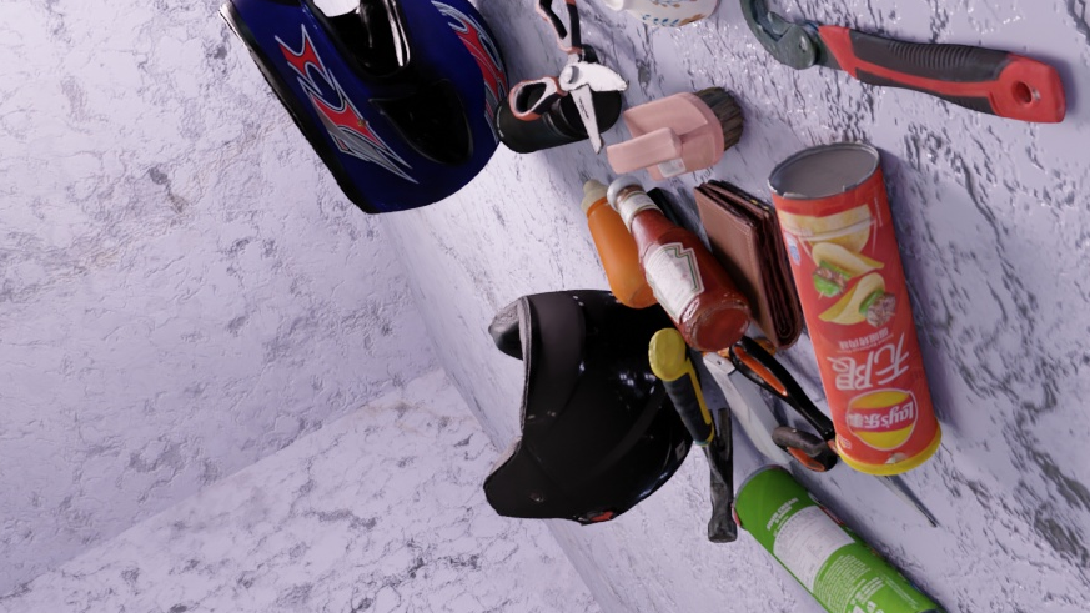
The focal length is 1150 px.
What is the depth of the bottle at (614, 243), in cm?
114.7
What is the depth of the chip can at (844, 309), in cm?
73.4
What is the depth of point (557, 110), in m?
1.099
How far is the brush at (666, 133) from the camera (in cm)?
87.4
